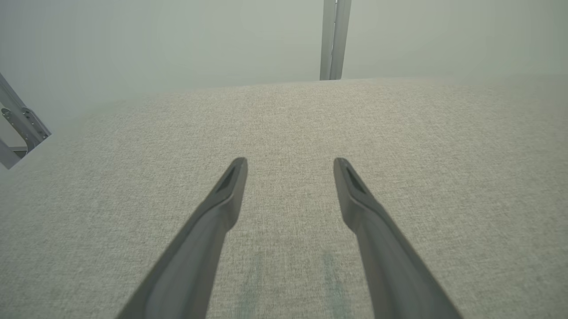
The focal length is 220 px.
The surface at x=406, y=79 farther than the surface at x=443, y=217 by? Round it. Tell me briefly.
Answer:
It's 22 cm deeper.
How much farther than the surface at x=477, y=123 is the surface at x=325, y=76 from the camera? Round it. Tell me briefly.
Answer:
The gap is 44 cm.
Which is nearer to us in this shot, the surface at x=285, y=58 or the surface at x=187, y=276? Tell me briefly.
Answer:
The nearer one is the surface at x=187, y=276.
Please tell me the depth of the surface at x=455, y=80 as seen from the camera. Round it. Tell me briefly.
Answer:
Roughly 37 cm.
So how far is the surface at x=477, y=123 from the surface at x=443, y=217? Round it. Tell me briefly.
Answer:
16 cm or so.
